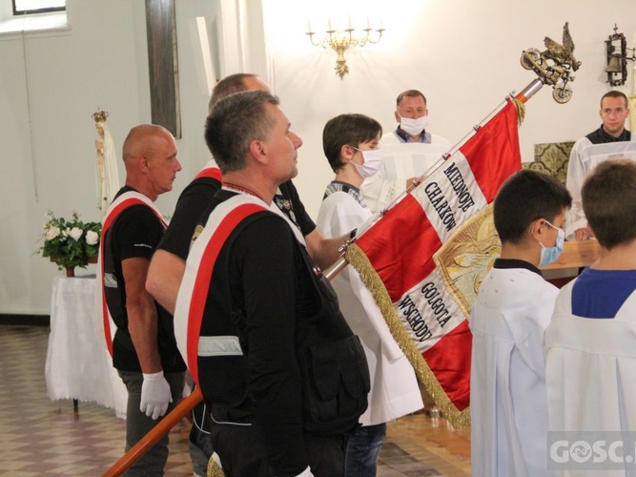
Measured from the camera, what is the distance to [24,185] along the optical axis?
12.0 meters

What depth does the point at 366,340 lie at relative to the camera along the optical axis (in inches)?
153

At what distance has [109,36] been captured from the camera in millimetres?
11316

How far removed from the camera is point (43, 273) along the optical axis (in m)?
11.9

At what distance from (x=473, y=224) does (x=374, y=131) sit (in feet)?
2.47

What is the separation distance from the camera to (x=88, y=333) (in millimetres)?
7099

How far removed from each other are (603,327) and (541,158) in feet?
24.7

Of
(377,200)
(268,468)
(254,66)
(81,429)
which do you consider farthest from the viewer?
(254,66)

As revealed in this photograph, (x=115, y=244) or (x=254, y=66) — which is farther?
(x=254, y=66)

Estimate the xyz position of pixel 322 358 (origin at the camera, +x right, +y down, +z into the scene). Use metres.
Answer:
(0.01, 0.30, 2.31)

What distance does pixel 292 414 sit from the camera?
2180 millimetres

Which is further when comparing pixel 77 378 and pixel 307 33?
pixel 307 33

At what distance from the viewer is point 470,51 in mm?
9846

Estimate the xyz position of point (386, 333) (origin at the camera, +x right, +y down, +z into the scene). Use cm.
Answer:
(28, 39, 388)

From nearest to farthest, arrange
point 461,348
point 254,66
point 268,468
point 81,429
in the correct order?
point 268,468
point 461,348
point 81,429
point 254,66

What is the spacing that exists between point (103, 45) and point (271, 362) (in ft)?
32.4

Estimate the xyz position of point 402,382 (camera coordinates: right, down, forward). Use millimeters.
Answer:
(353, 597, 3905)

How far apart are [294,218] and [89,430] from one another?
12.6ft

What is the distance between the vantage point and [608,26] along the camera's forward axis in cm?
965

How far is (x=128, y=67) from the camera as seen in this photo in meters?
11.3

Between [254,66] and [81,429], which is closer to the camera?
[81,429]

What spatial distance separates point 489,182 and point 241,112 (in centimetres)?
152

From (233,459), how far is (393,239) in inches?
56.0
